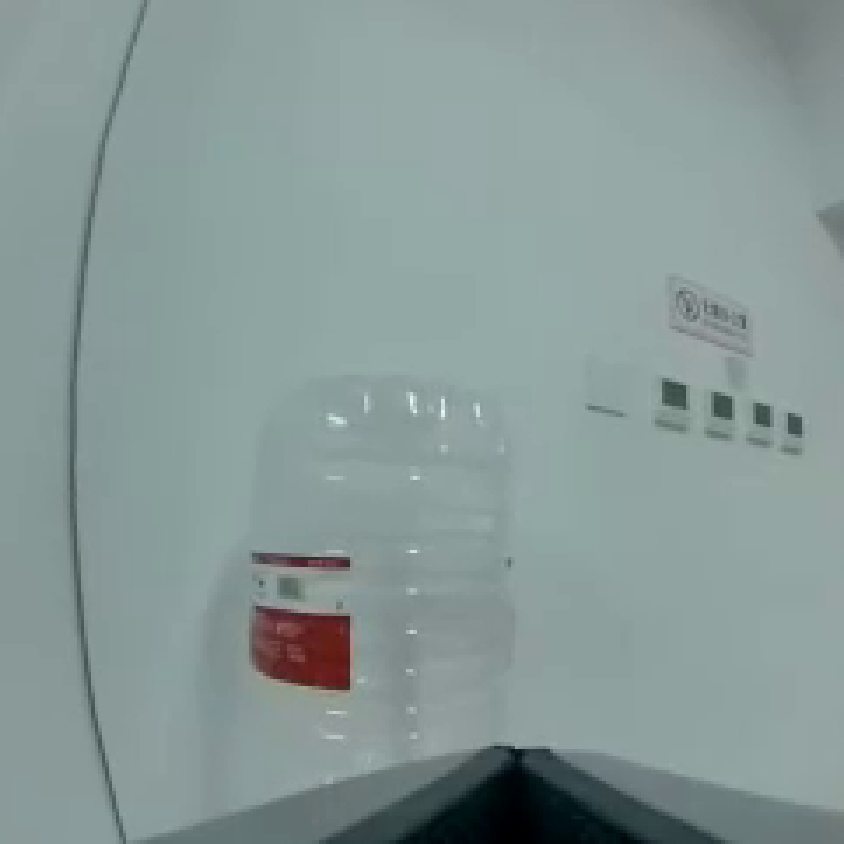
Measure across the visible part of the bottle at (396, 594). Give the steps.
True size: about 22.2 cm
Opposite edges: (249, 580), (510, 606)
Size in pixels = sqrt((510 - 249)^2 + (606 - 580)^2) = 262 px
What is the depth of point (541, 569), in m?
0.795
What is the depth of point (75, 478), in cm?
51.9
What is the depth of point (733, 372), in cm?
103.0
